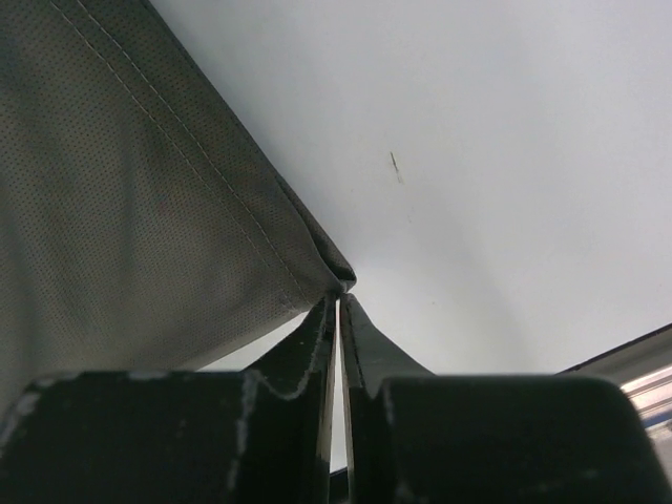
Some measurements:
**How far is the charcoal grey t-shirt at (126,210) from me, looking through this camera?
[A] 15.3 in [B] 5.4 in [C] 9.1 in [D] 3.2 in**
[B]

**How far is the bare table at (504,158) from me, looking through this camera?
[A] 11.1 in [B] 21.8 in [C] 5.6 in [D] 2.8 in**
[C]

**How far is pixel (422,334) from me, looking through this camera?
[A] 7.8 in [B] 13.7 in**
[A]

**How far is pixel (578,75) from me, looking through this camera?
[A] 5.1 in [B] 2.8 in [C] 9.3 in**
[A]

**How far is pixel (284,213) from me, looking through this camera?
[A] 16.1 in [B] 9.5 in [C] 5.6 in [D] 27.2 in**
[C]

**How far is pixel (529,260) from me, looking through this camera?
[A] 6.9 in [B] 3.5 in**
[A]

